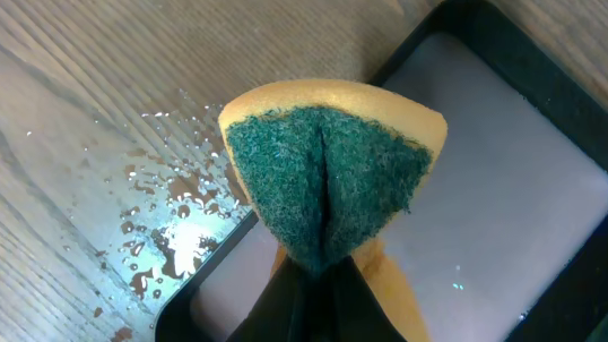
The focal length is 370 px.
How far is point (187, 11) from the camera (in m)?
0.240
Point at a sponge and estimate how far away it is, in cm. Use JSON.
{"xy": [333, 143], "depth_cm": 8.3}
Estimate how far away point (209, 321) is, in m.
0.228
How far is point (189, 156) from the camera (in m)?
0.237
